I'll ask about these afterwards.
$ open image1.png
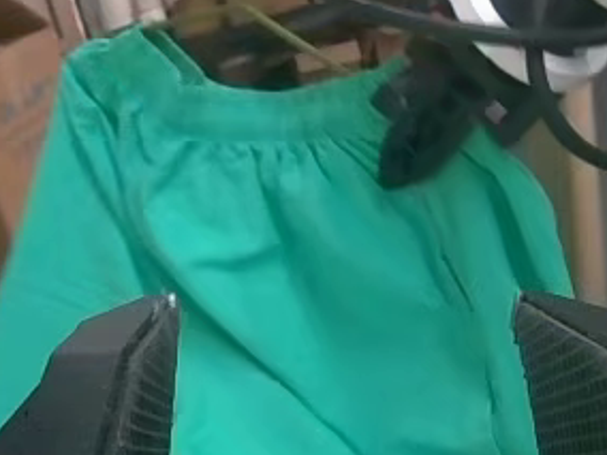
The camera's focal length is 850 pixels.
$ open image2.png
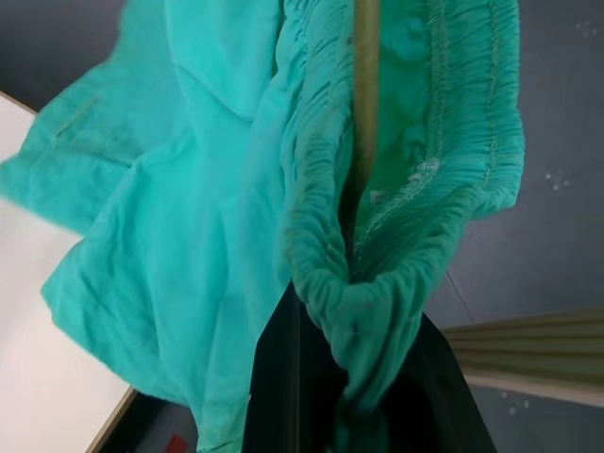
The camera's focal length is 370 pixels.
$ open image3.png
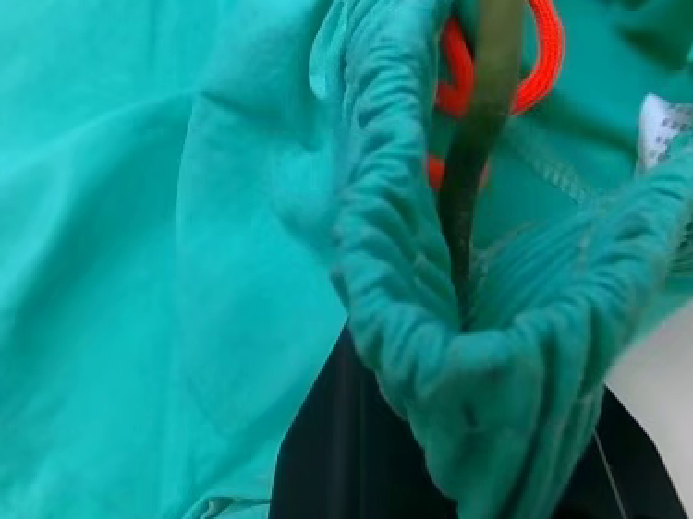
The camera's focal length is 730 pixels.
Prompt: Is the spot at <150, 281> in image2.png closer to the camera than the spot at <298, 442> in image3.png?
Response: nope

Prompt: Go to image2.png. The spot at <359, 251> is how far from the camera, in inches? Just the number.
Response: 3.1

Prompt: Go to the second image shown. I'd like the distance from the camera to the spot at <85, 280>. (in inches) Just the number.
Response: 7.6

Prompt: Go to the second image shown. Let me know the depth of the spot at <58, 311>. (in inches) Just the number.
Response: 7.6

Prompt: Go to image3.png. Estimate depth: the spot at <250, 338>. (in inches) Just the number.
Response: 4.5

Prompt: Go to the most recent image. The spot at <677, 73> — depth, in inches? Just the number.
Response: 4.5

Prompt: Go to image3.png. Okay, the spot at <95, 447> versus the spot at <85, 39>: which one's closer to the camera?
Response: spot at <95, 447>

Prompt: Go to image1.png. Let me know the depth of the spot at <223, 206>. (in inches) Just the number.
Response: 16.4

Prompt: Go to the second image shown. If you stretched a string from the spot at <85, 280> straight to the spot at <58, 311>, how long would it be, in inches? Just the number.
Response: 0.9

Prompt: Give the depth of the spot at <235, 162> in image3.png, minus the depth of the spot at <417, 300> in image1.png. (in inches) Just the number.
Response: -11.1

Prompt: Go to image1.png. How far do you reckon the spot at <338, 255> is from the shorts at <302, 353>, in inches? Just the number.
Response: 2.0

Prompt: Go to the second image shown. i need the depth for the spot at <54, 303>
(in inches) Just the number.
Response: 7.6

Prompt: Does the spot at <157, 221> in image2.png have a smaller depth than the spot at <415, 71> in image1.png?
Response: yep

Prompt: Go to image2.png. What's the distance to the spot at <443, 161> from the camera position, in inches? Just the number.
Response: 4.1

